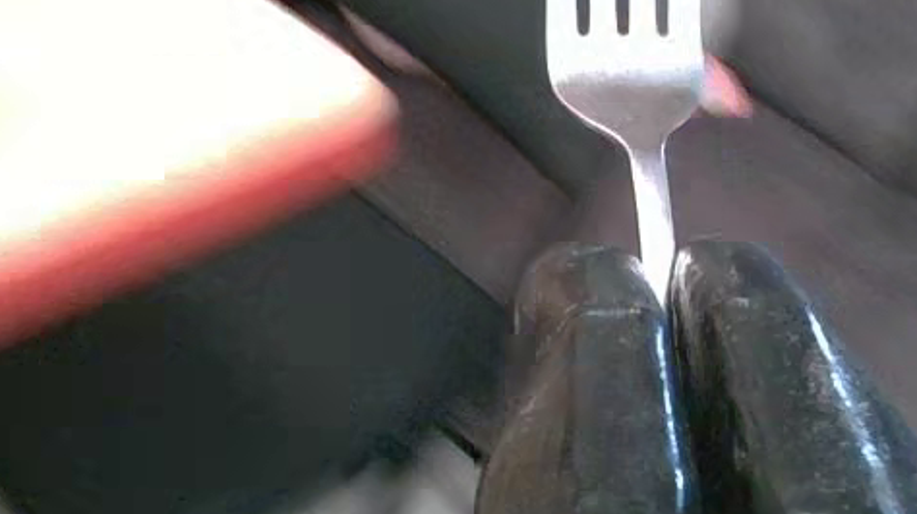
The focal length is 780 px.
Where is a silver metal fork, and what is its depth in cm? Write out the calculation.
Position in the image: (633, 84)
Edge pixels: (548, 56), (703, 56)
Apparent span = 703 - 548 = 155 px
Real span ≈ 2.4 cm
Distance from the camera = focal length × real span / apparent span = 780 × 2.4 / 155 = 12.1 cm
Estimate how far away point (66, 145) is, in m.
0.226
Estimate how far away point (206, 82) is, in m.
0.270
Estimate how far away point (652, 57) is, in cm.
12.0
